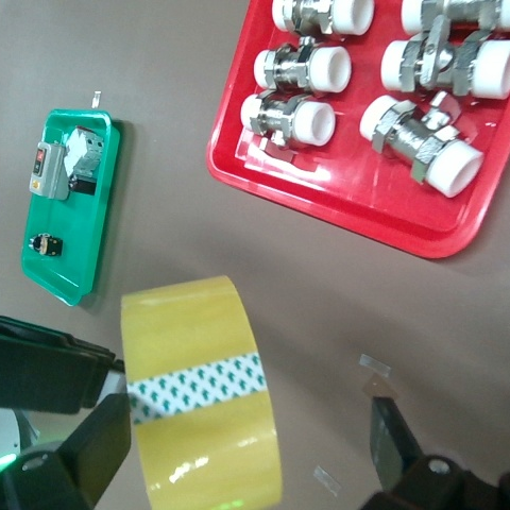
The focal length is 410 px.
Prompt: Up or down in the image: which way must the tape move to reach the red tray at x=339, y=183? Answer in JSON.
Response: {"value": "up"}

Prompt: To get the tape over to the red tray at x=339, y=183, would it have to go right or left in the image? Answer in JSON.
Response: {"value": "right"}

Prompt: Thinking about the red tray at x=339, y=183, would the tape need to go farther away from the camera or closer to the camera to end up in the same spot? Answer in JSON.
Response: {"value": "farther"}

